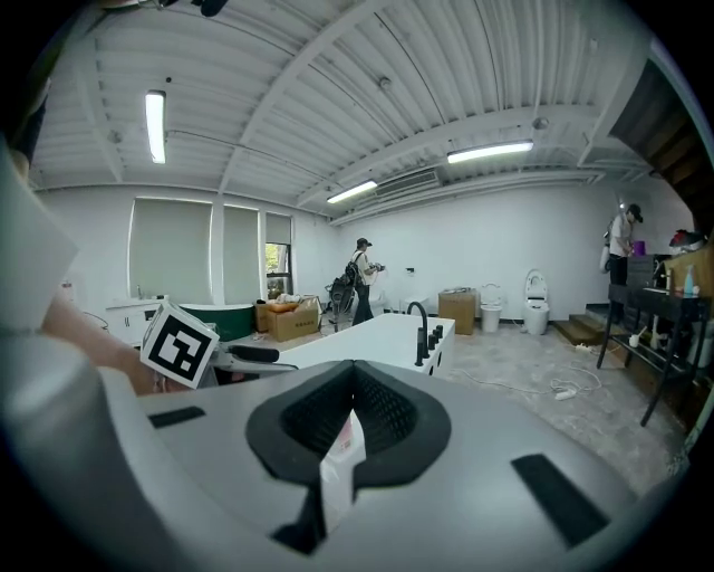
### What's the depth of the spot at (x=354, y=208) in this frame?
The camera is 170.5 inches from the spot at (x=354, y=208).

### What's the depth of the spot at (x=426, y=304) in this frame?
The camera is 121.1 inches from the spot at (x=426, y=304).

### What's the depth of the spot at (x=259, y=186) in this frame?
The camera is 111.4 inches from the spot at (x=259, y=186).

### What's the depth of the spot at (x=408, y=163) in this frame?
The camera is 95.8 inches from the spot at (x=408, y=163).

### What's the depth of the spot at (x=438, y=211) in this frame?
The camera is 122.1 inches from the spot at (x=438, y=211).

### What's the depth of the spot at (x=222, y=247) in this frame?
The camera is 108.4 inches from the spot at (x=222, y=247).

